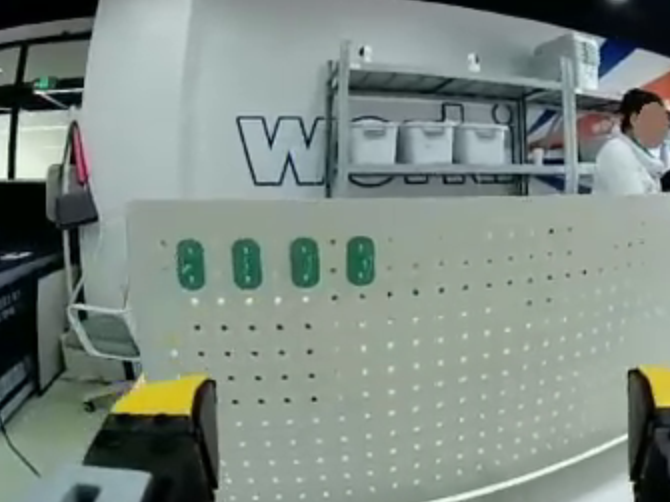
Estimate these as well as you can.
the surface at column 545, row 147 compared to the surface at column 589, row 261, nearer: The surface at column 589, row 261.
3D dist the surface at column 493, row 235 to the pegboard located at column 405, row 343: 138 millimetres.
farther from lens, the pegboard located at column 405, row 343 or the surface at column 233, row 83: The surface at column 233, row 83.
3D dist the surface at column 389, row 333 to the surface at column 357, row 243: 93 millimetres.
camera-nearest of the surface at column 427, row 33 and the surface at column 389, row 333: The surface at column 389, row 333.
